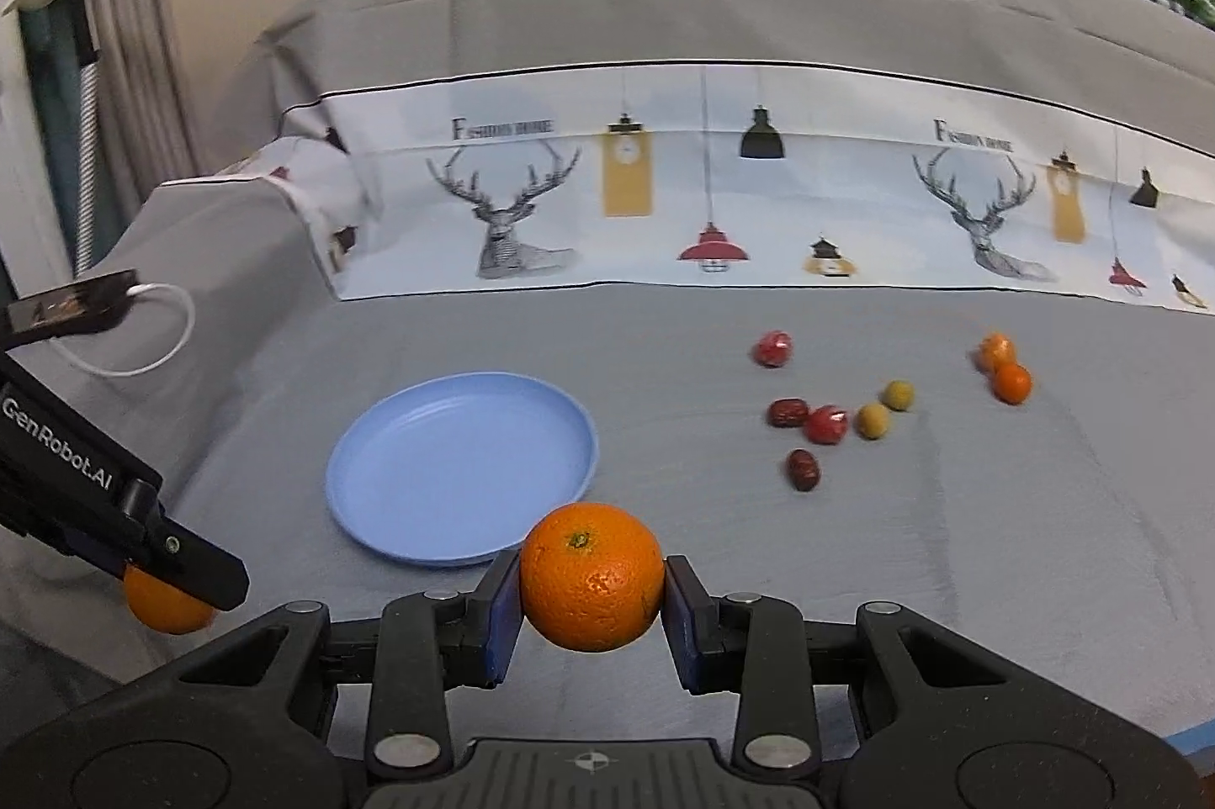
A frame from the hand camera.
Before I do anything, I need to know how wide the bare orange at (592,587) is.
Options: 3.1 centimetres | 6.2 centimetres | 12.7 centimetres | 1.5 centimetres
3.1 centimetres
the depth at the bare orange at (592,587)?
Options: 12.4 centimetres | 22.3 centimetres
12.4 centimetres
